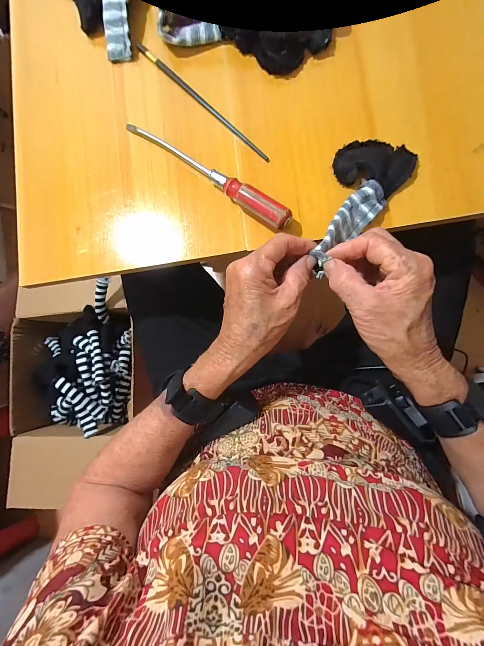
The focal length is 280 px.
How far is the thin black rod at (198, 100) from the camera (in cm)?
34.4
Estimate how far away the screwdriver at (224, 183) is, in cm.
32.5
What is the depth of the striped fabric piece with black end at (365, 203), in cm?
28.6
